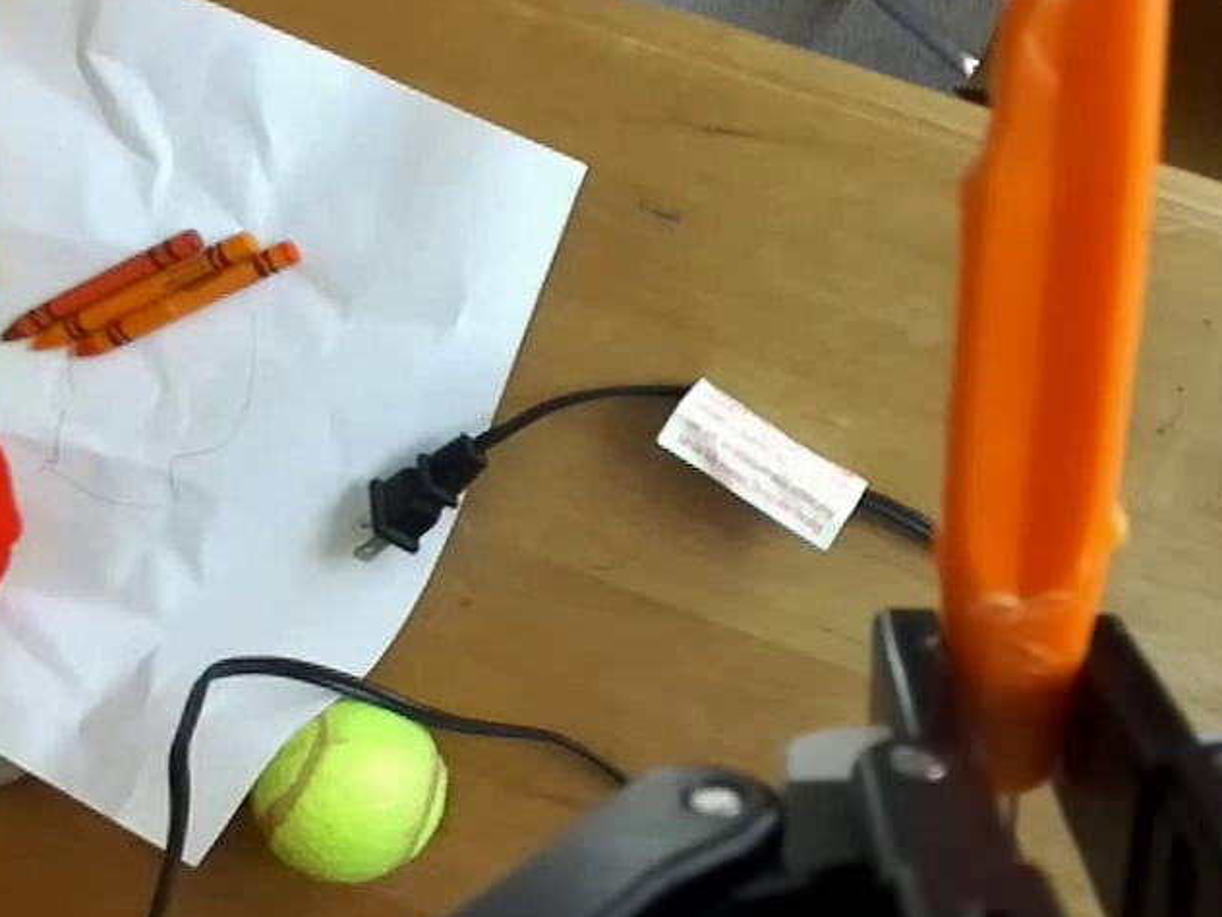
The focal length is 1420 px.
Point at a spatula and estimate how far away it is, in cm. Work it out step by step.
Pixel: (1058, 281)
Endpoints: (959, 312), (1139, 331)
Size in pixels = √((1139 − 959)² + (331 − 312)²) = 181 px
True size ≈ 1.7 cm
Depth = focal length × true size ÷ size in pixels = 1420 × 1.7 ÷ 181 = 13.3 cm
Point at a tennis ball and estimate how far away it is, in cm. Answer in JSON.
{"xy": [350, 792], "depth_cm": 46.2}
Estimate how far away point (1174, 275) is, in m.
0.46
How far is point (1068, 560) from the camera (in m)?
0.14
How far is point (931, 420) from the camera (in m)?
0.47
